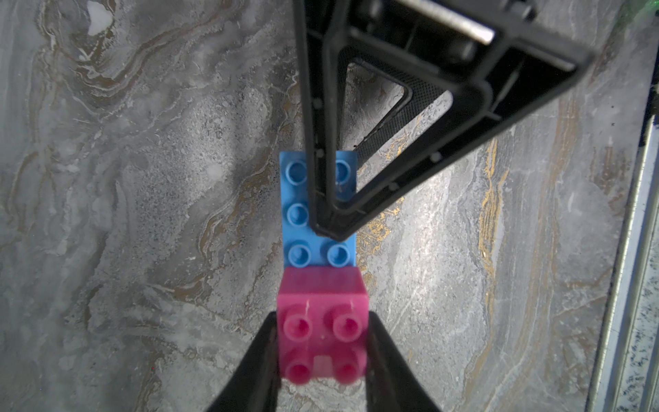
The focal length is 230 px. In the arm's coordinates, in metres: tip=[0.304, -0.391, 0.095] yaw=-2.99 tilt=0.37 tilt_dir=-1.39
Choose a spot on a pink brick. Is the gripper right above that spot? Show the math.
Pink brick: pixel (323, 296)
Spot straight below the gripper: (324, 325)
Gap right in the image ~ -0.001 m
Gap up in the image ~ 0.020 m
Image right, in the arm's axes = (cos(yaw), sin(yaw)) = (cos(-2.99), sin(-2.99)) = (-0.989, -0.151)
Image up, in the arm's axes = (-sin(yaw), cos(yaw)) = (0.151, -0.989)
Move = gap right * image right + gap up * image up = -0.001 * (-0.989, -0.151) + 0.020 * (0.151, -0.989) = (0.004, -0.020) m
Target = tip + move = (0.304, -0.391) + (0.004, -0.020) = (0.308, -0.411) m
Length of the move = sqrt(0.004**2 + (-0.020)**2) = 0.02040 m
Lined up (within 0.02 m)? 0.02040 >= 0.02, so no
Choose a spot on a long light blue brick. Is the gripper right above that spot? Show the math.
Long light blue brick: pixel (299, 214)
Spot straight below the gripper: (324, 325)
Gap right in the image ~ -0.010 m
Gap up in the image ~ 0.044 m
Image right, in the arm's axes = (cos(yaw), sin(yaw)) = (cos(-2.99), sin(-2.99)) = (-0.989, -0.151)
Image up, in the arm's axes = (-sin(yaw), cos(yaw)) = (0.151, -0.989)
Move = gap right * image right + gap up * image up = -0.010 * (-0.989, -0.151) + 0.044 * (0.151, -0.989) = (0.017, -0.042) m
Target = tip + move = (0.304, -0.391) + (0.017, -0.042) = (0.321, -0.433) m
Length of the move = sqrt(0.017**2 + (-0.042)**2) = 0.045 m
Lined up (within 0.02 m)? 0.045 >= 0.02, so no
